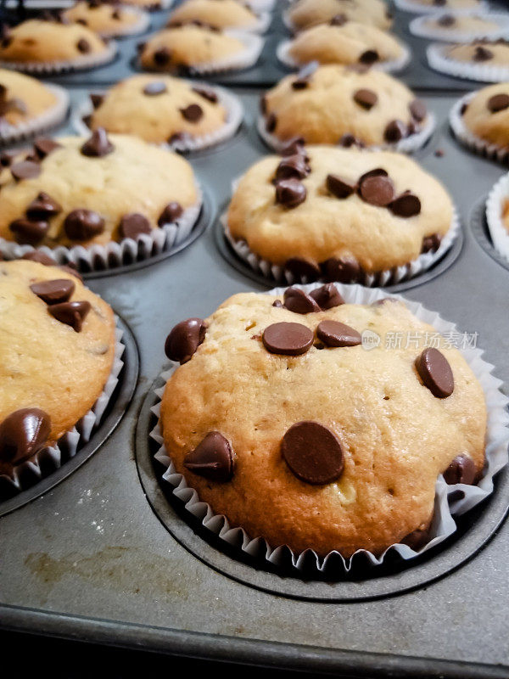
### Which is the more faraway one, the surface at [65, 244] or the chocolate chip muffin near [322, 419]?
the surface at [65, 244]

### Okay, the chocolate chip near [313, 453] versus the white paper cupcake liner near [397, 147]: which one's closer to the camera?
the chocolate chip

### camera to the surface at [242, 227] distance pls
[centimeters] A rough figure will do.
22 cm

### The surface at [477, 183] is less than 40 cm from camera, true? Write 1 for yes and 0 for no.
1

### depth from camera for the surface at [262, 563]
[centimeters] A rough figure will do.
15 cm

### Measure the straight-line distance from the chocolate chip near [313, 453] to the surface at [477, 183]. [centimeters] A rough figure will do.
13 cm

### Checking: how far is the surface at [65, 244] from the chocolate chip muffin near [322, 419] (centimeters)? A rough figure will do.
10 cm

